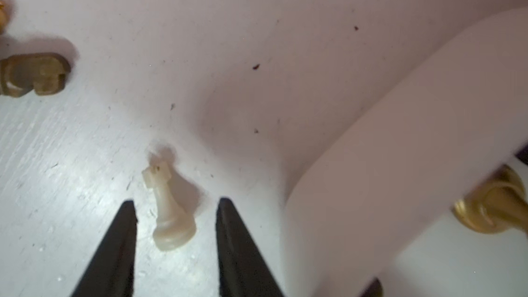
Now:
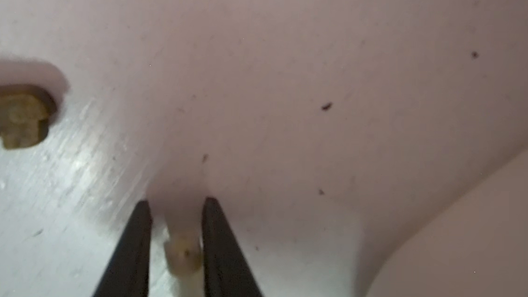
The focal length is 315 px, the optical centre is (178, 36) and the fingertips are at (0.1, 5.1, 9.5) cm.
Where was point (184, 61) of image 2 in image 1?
[157, 36]
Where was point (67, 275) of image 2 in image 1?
[74, 199]
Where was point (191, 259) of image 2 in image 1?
[161, 172]
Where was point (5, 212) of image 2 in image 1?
[33, 149]
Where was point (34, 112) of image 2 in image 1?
[56, 68]
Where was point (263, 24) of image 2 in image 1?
[209, 10]
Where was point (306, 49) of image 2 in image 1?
[239, 27]
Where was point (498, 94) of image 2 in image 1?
[375, 55]
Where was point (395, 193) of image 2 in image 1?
[308, 130]
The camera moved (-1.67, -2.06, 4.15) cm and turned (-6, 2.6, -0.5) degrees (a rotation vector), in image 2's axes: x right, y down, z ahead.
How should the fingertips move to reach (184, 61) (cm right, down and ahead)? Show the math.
Same point in image 1: (157, 36)
Lens distortion: small
With the camera's turn undone = (157, 36) rotated by (6, -2.6, 0.5) degrees = (143, 3)
Disparity in y = 3 - 61 = -58 px
Pixels from centre = 3 - 36 = -33 px
Depth = (focal length * move down - pixels from centre * move ahead) / disparity = (315 * (-2.06) - (-33) * 4.15) / (-58) = (-648.9 - (-136.95)) / (-58) = -511.95 / (-58) = 8.8 cm
Right of the camera = (x - centre x) * depth / focal length = (184 - 178) * 8.8 / 315 = 0.2 cm
Down from the camera = (y - centre y) * depth / focal length = (61 - 36) * 8.8 / 315 = 0.7 cm
From the fingertips = (right, down, depth) - fingertips = (0.2, 0.7, 8.8) - (0.1, 5.1, 9.5) = (0.1, -4.4, -0.7) cm
Between the fingers? no
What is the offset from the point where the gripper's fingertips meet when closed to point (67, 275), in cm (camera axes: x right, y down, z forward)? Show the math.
Same point in image 1: (74, 199)
Lens distortion: small
With the camera's turn undone = (74, 199) rotated by (6, -2.6, 0.5) degrees = (62, 160)
Disparity in y = 160 - 275 = -115 px
Pixels from centre = 160 - 36 = 124 px
Depth = (focal length * move down - pixels from centre * move ahead) / disparity = (315 * (-2.06) - 124 * 4.15) / (-115) = (-648.9 - 514.6) / (-115) = -1163.5 / (-115) = 10.1 cm
Right of the camera ≈ -3.6 cm
Down from the camera ≈ 7.2 cm
From the fingertips = (right, down, depth) - fingertips = (-3.6, 7.2, 10.1) - (0.1, 5.1, 9.5) = (-3.7, 2.1, 0.6) cm
Between the fingers? no
